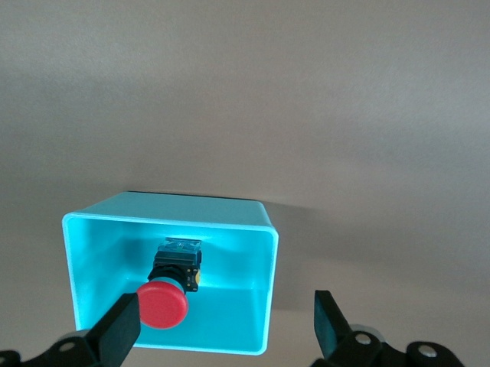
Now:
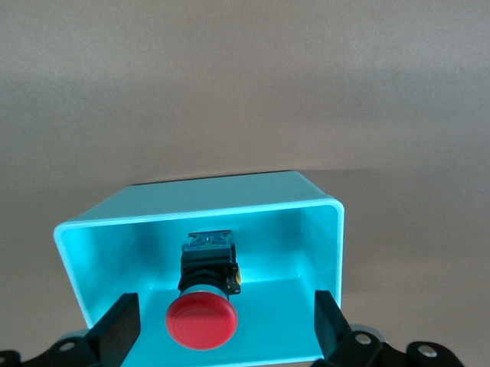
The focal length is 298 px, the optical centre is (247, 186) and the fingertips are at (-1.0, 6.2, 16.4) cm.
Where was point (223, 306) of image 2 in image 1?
[179, 296]
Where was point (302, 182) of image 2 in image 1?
[259, 211]
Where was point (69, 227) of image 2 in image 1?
[74, 216]
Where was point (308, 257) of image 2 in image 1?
[258, 273]
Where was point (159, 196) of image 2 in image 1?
[147, 203]
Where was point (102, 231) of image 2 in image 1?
[98, 224]
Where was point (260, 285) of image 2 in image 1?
[217, 290]
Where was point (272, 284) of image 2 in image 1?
[228, 291]
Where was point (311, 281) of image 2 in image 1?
[258, 294]
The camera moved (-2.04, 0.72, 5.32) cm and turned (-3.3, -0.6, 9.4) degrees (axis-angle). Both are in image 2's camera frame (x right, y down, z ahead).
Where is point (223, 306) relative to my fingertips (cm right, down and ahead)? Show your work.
Match in image 1: (179, 296)
Lens distortion: small
With the camera's turn undone = (179, 296) rotated by (3.3, 0.6, -9.4) degrees = (201, 286)
Disparity in x = 201 - 223 = -22 px
Pixels from centre = 201 - 247 = -46 px
Depth = (focal length * move right - pixels from centre * move ahead) / disparity = (298 * (-2.04) - (-46) * 5.32) / (-22) = (-607.92 - (-244.72)) / (-22) = -363.2 / (-22) = 16.5 cm
Right of the camera = (x - centre x) * depth / focal length = (223 - 247) * 16.5 / 298 = -1.3 cm
Down from the camera = (y - centre y) * depth / focal length = (306 - 186) * 16.5 / 298 = 6.6 cm
Offset = (right, down, depth) - fingertips = (-1.3, 6.6, 16.5) - (-1.0, 6.2, 16.4) = (-0.3, 0.4, 0.1) cm
Is that point where the fingertips would close? yes
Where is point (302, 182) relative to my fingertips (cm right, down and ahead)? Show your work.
Match in image 1: (259, 211)
Lens distortion: small
With the camera's turn undone = (259, 211) rotated by (3.3, 0.6, -9.4) degrees = (265, 191)
Disparity in x = 265 - 302 = -37 px
Pixels from centre = 265 - 247 = 18 px
Depth = (focal length * move right - pixels from centre * move ahead) / disparity = (298 * (-2.04) - 18 * 5.32) / (-37) = (-607.92 - 95.76) / (-37) = -703.68 / (-37) = 19.0 cm
Right of the camera = (x - centre x) * depth / focal length = (302 - 247) * 19.0 / 298 = 3.5 cm
Down from the camera = (y - centre y) * depth / focal length = (182 - 186) * 19.0 / 298 = -0.3 cm
Offset = (right, down, depth) - fingertips = (3.5, -0.3, 19.0) - (-1.0, 6.2, 16.4) = (4.5, -6.5, 2.6) cm
Is that point where the fingertips would close? no
